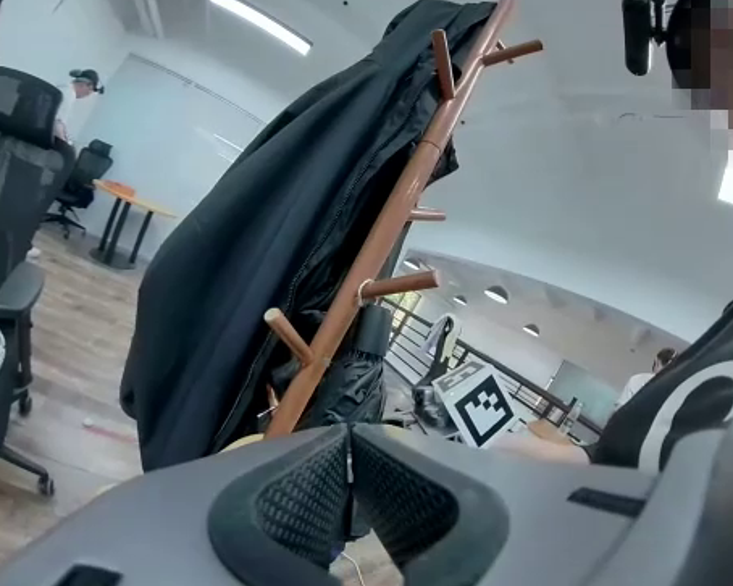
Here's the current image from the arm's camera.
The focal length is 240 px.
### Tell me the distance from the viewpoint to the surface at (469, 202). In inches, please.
168.3 inches.

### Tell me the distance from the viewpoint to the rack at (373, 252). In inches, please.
11.3 inches.

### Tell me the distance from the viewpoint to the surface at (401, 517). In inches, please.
2.5 inches.

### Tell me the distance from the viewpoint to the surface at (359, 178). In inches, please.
11.2 inches.

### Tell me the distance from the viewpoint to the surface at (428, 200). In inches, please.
187.9 inches.

